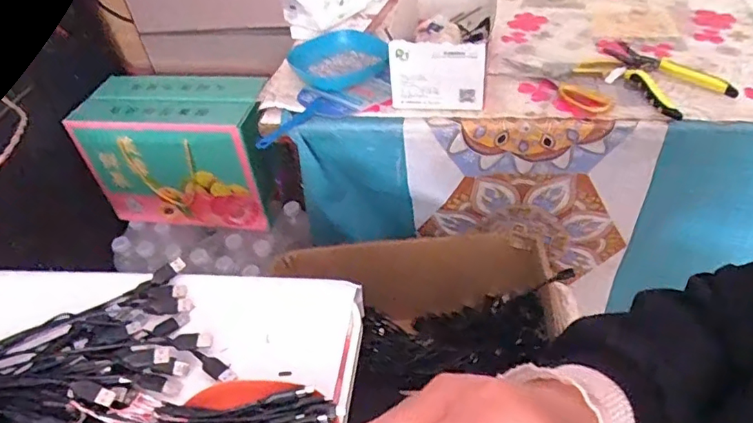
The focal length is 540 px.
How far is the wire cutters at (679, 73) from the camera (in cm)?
70.0
